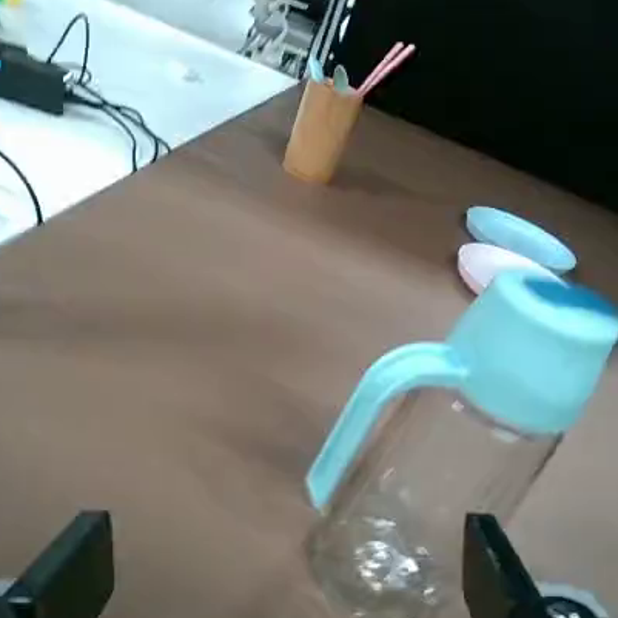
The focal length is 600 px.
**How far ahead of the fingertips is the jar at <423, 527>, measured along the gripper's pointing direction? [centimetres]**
~13.7cm

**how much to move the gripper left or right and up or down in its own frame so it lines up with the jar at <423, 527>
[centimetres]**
5.5cm to the right, 6.8cm down

